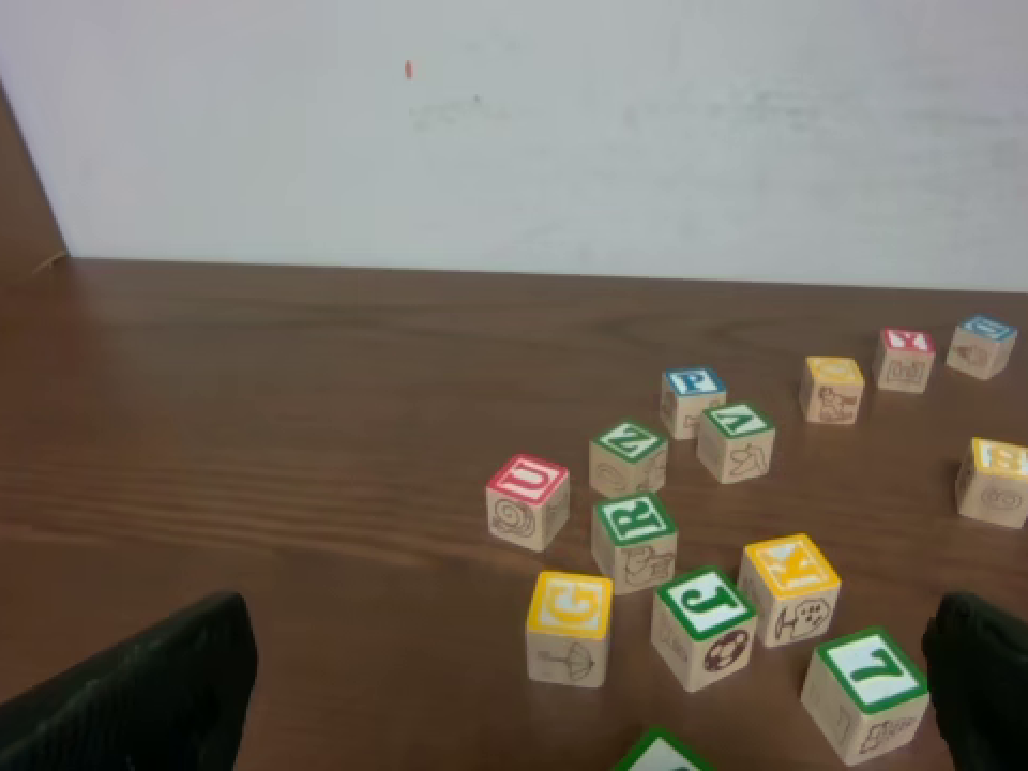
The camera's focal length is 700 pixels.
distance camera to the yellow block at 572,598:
269 millimeters.
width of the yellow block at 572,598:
30 millimeters.
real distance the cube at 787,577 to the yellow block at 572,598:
87 millimeters.
